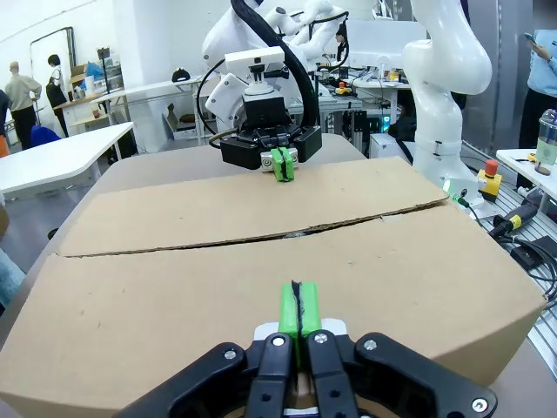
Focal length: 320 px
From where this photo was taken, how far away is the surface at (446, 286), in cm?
16.1
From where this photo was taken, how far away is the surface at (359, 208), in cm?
25.6
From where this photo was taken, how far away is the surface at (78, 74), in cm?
389.1
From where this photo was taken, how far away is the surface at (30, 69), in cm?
360.6
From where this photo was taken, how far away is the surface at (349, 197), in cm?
27.3
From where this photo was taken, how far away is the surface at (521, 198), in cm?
71.3
